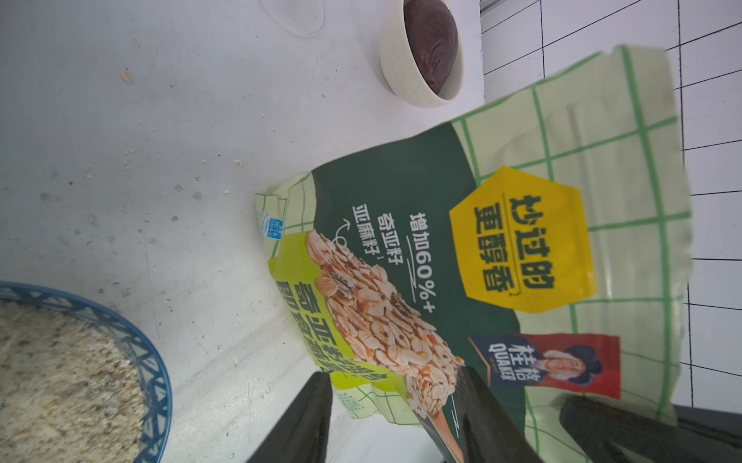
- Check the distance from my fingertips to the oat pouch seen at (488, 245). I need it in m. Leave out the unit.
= 0.059
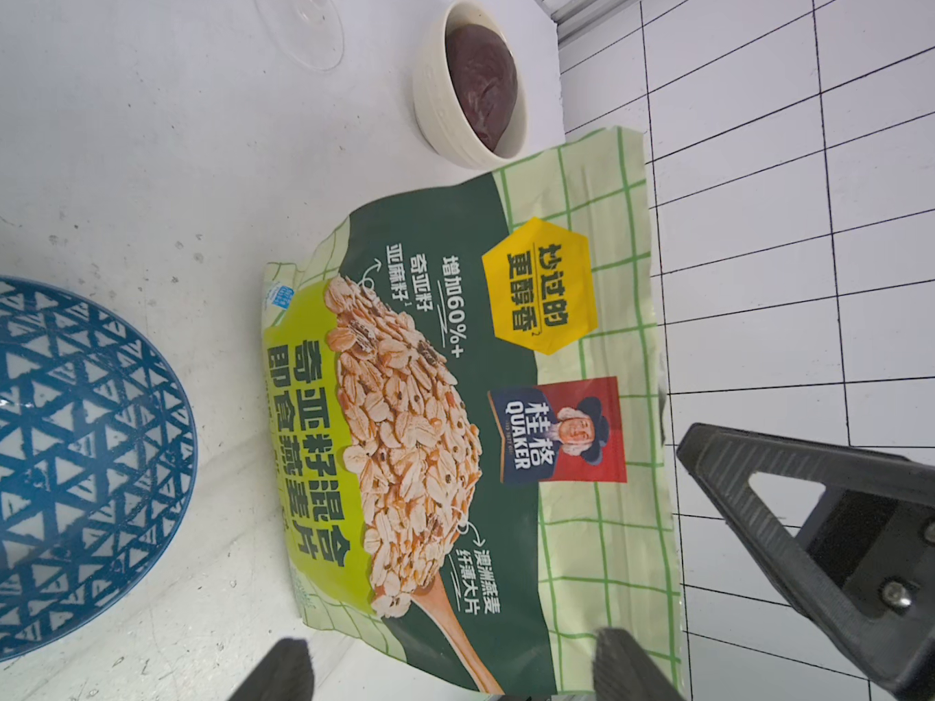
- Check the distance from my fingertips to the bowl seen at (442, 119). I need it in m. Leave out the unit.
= 0.344
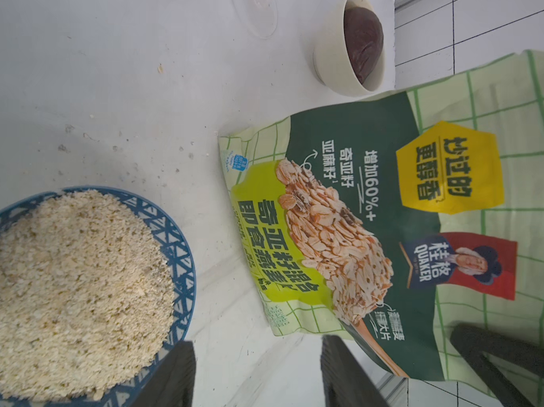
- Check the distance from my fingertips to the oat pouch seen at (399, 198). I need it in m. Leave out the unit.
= 0.113
